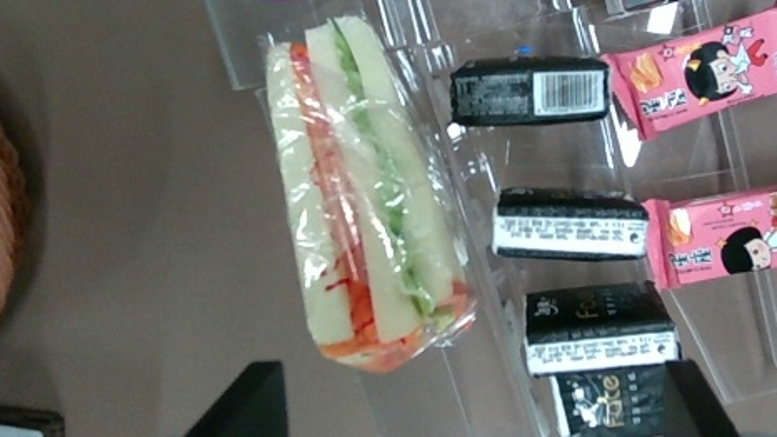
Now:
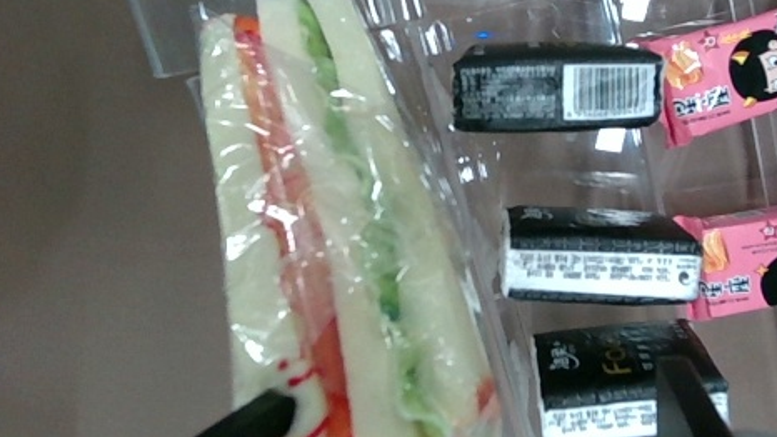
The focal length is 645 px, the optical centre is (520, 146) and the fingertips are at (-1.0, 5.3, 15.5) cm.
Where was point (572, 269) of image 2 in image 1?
[546, 231]
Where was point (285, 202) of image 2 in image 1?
[326, 168]
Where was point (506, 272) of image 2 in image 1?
[494, 234]
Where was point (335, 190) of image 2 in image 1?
[361, 159]
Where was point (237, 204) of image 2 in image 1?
[294, 168]
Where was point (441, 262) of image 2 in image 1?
[430, 203]
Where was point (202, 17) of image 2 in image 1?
[268, 44]
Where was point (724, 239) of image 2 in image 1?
[687, 217]
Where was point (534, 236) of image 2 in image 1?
[515, 205]
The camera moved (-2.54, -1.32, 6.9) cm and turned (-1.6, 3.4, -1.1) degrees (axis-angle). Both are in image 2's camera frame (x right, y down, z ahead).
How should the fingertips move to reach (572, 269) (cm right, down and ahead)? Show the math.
Match in image 1: (546, 231)
Lens distortion: small
Corrected for the turn = (546, 231) rotated by (1.6, -3.4, 1.1) degrees = (506, 213)
Parallax in x = 506 - 572 = -66 px
Pixels from centre = 506 - 520 = -14 px
Depth = (focal length × move right - pixels from centre × move ahead) / parallax = (645 × (-2.54) - (-14) × 6.9) / (-66) = (-1638.3 - (-96.6)) / (-66) = -1541.7 / (-66) = 23.4 cm
Right of the camera = (x - centre x) × depth / focal length = (572 - 520) × 23.4 / 645 = 1.9 cm
Down from the camera = (y - centre y) × depth / focal length = (269 - 146) × 23.4 / 645 = 4.5 cm
From the fingertips = (right, down, depth) - fingertips = (1.9, 4.5, 23.4) - (-1.0, 5.3, 15.5) = (2.9, -0.8, 7.9) cm
Is that point where the fingertips would close? no
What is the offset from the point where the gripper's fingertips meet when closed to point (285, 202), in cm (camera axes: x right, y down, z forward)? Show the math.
Match in image 1: (326, 168)
Lens distortion: small
Corrected for the turn = (326, 168) rotated by (1.6, -3.4, 1.1) degrees = (283, 146)
Parallax in y = 146 - 202 = -56 px
Pixels from centre = 146 - 146 = 0 px
Depth = (focal length × move down - pixels from centre × move ahead) / parallax = (645 × (-1.32) - 0 × 6.9) / (-56) = (-851.4 - 0) / (-56) = -851.4 / (-56) = 15.2 cm
Right of the camera = (x - centre x) × depth / focal length = (285 - 520) × 15.2 / 645 = -5.5 cm
Down from the camera = (y - centre y) × depth / focal length = (202 - 146) × 15.2 / 645 = 1.3 cm
From the fingertips = (right, down, depth) - fingertips = (-5.5, 1.3, 15.2) - (-1.0, 5.3, 15.5) = (-4.5, -4.0, -0.3) cm
Is that point where the fingertips would close? no
